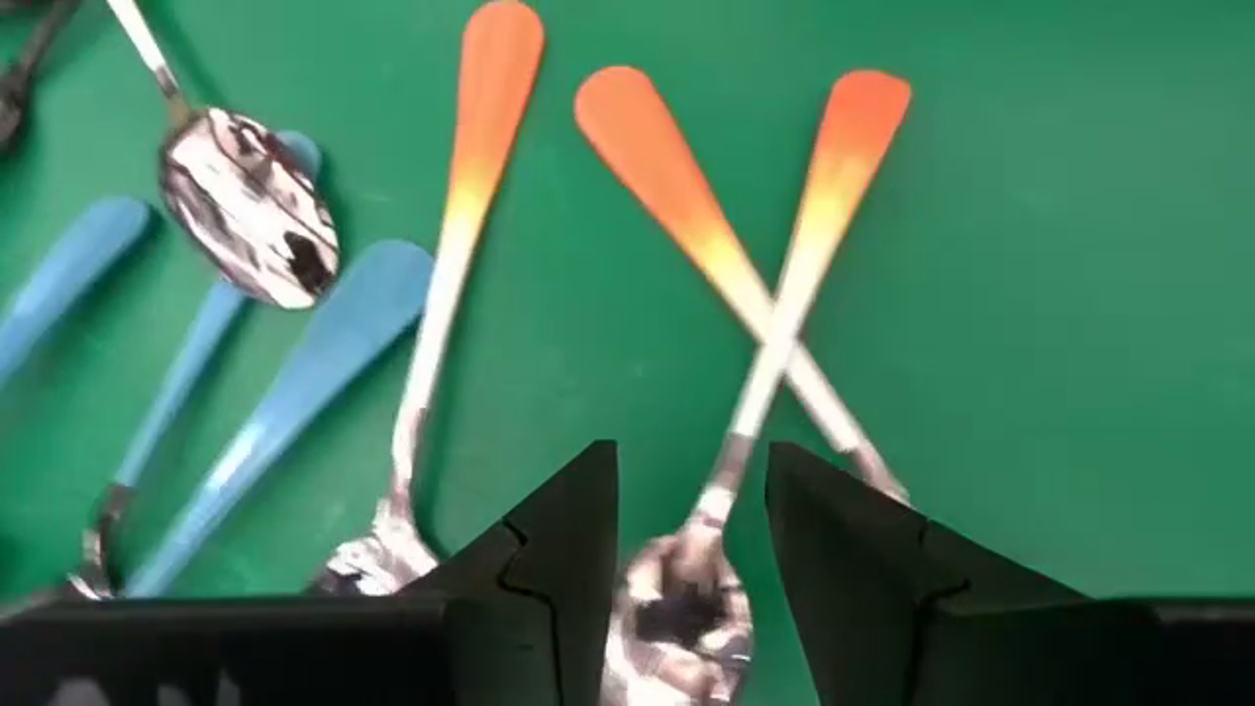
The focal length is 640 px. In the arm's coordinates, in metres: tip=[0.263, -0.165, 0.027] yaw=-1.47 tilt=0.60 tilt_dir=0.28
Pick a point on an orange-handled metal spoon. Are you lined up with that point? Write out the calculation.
Orange-handled metal spoon: at (765, 395)
Where the gripper would land if lowered vertically: (698, 478)
Gap right in the image ≈ 0.016 m
Gap up in the image ≈ 0.017 m
Image right, in the arm's axes = (cos(yaw), sin(yaw)) = (cos(-1.47), sin(-1.47)) = (0.101, -0.995)
Image up, in the arm's axes = (-sin(yaw), cos(yaw)) = (0.995, 0.101)
Move = gap right × image right + gap up × image up = 0.016 × (0.101, -0.995) + 0.017 × (0.995, 0.101) = (0.019, -0.014) m
Goal = tip + move = (0.263, -0.165) + (0.019, -0.014) = (0.282, -0.179) m
Distance to move = √(0.019² + (-0.014)²) = 0.024 m
Lined up (within 0.02 m)? 0.024 ≥ 0.02, so no
